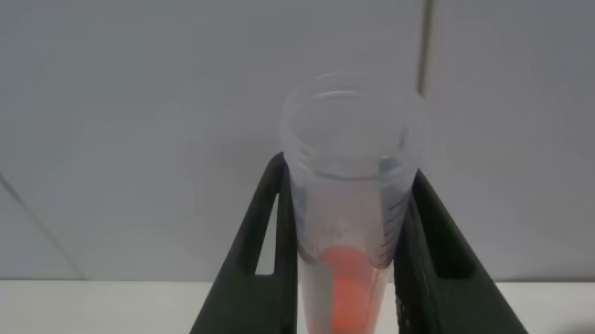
### The spot at pixel (48, 18) is how far from the camera?
A. 257mm
B. 454mm
A. 257mm

### Please give distance of the spot at pixel (426, 287) from the spot at pixel (528, 299).
A. 393mm
B. 272mm
C. 819mm
D. 567mm
A. 393mm

### What's the 3D distance the spot at pixel (46, 216) to the spot at pixel (319, 237)?
A. 398mm
B. 204mm
A. 398mm

